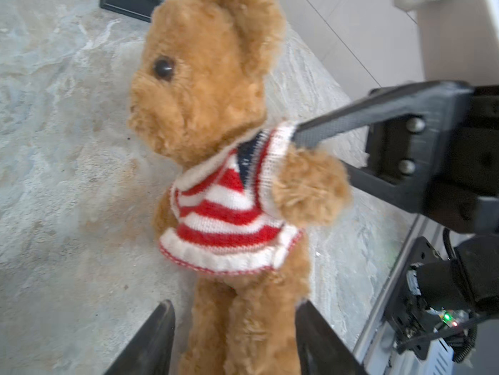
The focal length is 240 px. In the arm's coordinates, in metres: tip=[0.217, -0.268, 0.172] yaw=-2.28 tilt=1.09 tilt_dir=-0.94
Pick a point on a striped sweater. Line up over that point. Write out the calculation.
Striped sweater: pixel (232, 237)
Going straight down, the gripper lands at: (158, 330)
Gap right in the picture ≈ 0.011 m
Gap up in the picture ≈ 0.039 m
Picture right, in the arm's axes = (cos(yaw), sin(yaw)) = (cos(-2.28), sin(-2.28)) = (-0.651, -0.759)
Picture up, in the arm's axes = (-sin(yaw), cos(yaw)) = (0.759, -0.651)
Move = gap right × picture right + gap up × picture up = 0.011 × (-0.651, -0.759) + 0.039 × (0.759, -0.651) = (0.022, -0.034) m
New position = tip + move = (0.217, -0.268) + (0.022, -0.034) = (0.239, -0.302) m
Distance to move = √(0.022² + (-0.034)²) = 0.040 m
Already lined up (within 0.02 m)? 0.040 ≥ 0.02, so no
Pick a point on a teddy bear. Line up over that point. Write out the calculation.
Teddy bear: pixel (256, 188)
Going straight down, the gripper lands at: (158, 330)
Gap right in the picture ≈ 0.016 m
Gap up in the picture ≈ 0.058 m
Picture right, in the arm's axes = (cos(yaw), sin(yaw)) = (cos(-2.28), sin(-2.28)) = (-0.651, -0.759)
Picture up, in the arm's axes = (-sin(yaw), cos(yaw)) = (0.759, -0.651)
Move = gap right × picture right + gap up × picture up = 0.016 × (-0.651, -0.759) + 0.058 × (0.759, -0.651) = (0.034, -0.050) m
New position = tip + move = (0.217, -0.268) + (0.034, -0.050) = (0.251, -0.318) m
Distance to move = √(0.034² + (-0.050)²) = 0.060 m
Already lined up (within 0.02 m)? 0.060 ≥ 0.02, so no
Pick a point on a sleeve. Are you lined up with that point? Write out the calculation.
Sleeve: pixel (273, 153)
Going straight down, the gripper lands at: (158, 330)
Gap right in the picture ≈ 0.020 m
Gap up in the picture ≈ 0.072 m
Picture right, in the arm's axes = (cos(yaw), sin(yaw)) = (cos(-2.28), sin(-2.28)) = (-0.651, -0.759)
Picture up, in the arm's axes = (-sin(yaw), cos(yaw)) = (0.759, -0.651)
Move = gap right × picture right + gap up × picture up = 0.020 × (-0.651, -0.759) + 0.072 × (0.759, -0.651) = (0.042, -0.062) m
New position = tip + move = (0.217, -0.268) + (0.042, -0.062) = (0.259, -0.330) m
Distance to move = √(0.042² + (-0.062)²) = 0.075 m
Lined up (within 0.02 m)? 0.075 ≥ 0.02, so no
